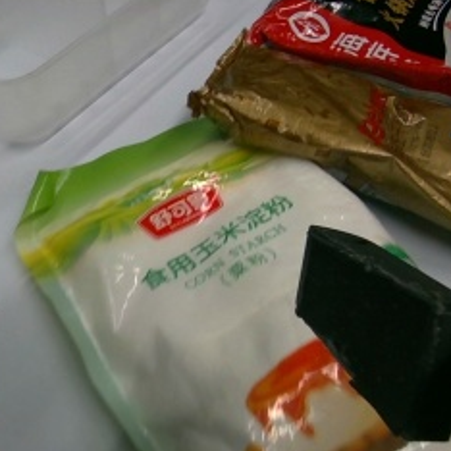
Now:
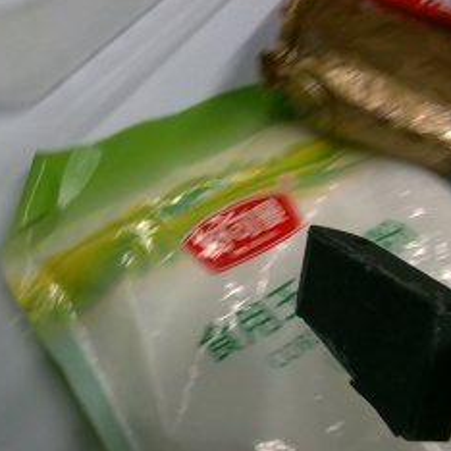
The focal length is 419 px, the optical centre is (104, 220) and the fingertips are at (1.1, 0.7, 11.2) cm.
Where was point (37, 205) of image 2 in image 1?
[39, 205]
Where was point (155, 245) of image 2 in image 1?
[117, 224]
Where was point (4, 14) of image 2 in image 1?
[16, 82]
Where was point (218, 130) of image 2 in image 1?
[171, 149]
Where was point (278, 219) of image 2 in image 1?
[204, 203]
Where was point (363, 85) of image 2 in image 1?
[257, 107]
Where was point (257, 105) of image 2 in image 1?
[201, 131]
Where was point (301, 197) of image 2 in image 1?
[222, 187]
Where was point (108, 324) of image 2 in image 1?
[83, 274]
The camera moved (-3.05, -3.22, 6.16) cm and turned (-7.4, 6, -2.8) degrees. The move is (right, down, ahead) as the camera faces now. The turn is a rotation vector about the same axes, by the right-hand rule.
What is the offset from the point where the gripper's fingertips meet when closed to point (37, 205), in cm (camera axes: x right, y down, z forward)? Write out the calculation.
In image 1: (39, 205)
Lens distortion: small
With the camera's turn undone = (39, 205) rotated by (7.4, -6, 2.8) degrees = (-6, 145)
Parallax in y = 145 − 205 = -60 px
Pixels from centre = 145 − 220 = -75 px
Depth = (focal length × move down − pixels from centre × move ahead) / parallax = (419 × (-3.22) − (-75) × 6.16) / (-60) = (-1349.18 − (-462)) / (-60) = -887.18 / (-60) = 14.8 cm
Right of the camera = (x − centre x) × depth / focal length = (37 − 104) × 14.8 / 419 = -2.4 cm
Down from the camera = (y − centre y) × depth / focal length = (205 − 220) × 14.8 / 419 = -0.5 cm
Offset = (right, down, depth) − fingertips = (-2.4, -0.5, 14.8) − (1.1, 0.7, 11.2) = (-3.5, -1.2, 3.6) cm
Would the fingertips close on that exact spot? no
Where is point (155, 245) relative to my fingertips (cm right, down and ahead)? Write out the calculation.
In image 1: (117, 224)
Lens distortion: small
With the camera's turn undone = (117, 224) rotated by (7.4, -6, 2.8) degrees = (74, 169)
Parallax in x = 74 − 155 = -81 px
Pixels from centre = 74 − 104 = -30 px
Depth = (focal length × move right − pixels from centre × move ahead) / parallax = (419 × (-3.05) − (-30) × 6.16) / (-81) = (-1277.95 − (-184.8)) / (-81) = -1093.15 / (-81) = 13.5 cm
Right of the camera = (x − centre x) × depth / focal length = (155 − 104) × 13.5 / 419 = 1.6 cm
Down from the camera = (y − centre y) × depth / focal length = (245 − 220) × 13.5 / 419 = 0.8 cm
Offset = (right, down, depth) − fingertips = (1.6, 0.8, 13.5) − (1.1, 0.7, 11.2) = (0.5, 0.1, 2.3) cm
Would the fingertips close on that exact spot? no
